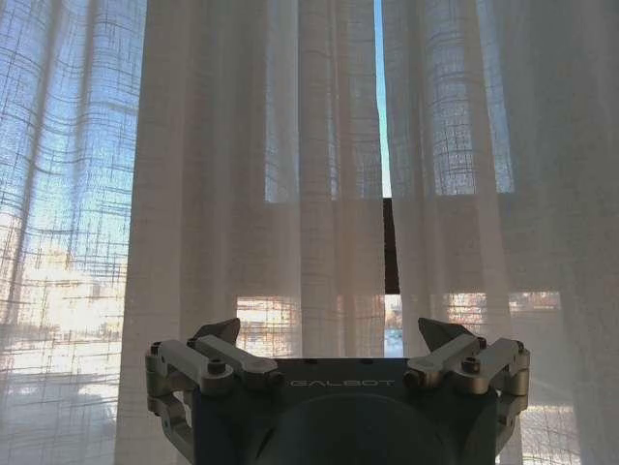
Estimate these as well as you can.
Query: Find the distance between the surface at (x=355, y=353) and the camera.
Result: 38.1 centimetres.
